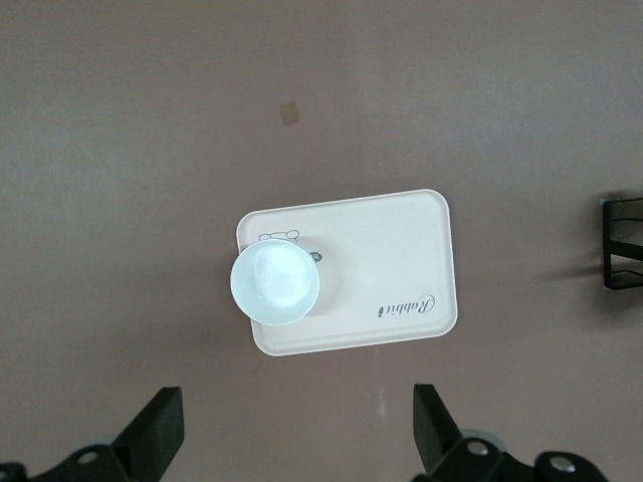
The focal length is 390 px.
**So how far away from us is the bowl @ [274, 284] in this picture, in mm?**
563

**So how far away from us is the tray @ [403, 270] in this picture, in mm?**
574

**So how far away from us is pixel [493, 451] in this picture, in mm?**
102

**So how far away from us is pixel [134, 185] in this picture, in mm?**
562

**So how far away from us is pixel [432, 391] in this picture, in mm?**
139

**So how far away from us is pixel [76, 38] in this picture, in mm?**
533

